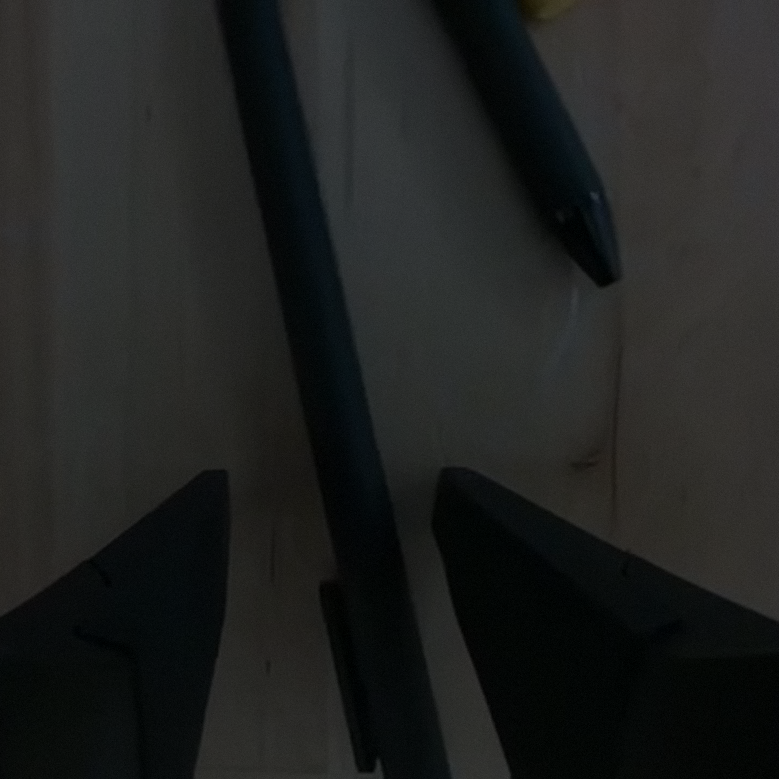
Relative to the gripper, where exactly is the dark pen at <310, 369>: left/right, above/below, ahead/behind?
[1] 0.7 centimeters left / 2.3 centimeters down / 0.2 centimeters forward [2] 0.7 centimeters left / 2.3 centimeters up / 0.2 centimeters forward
2
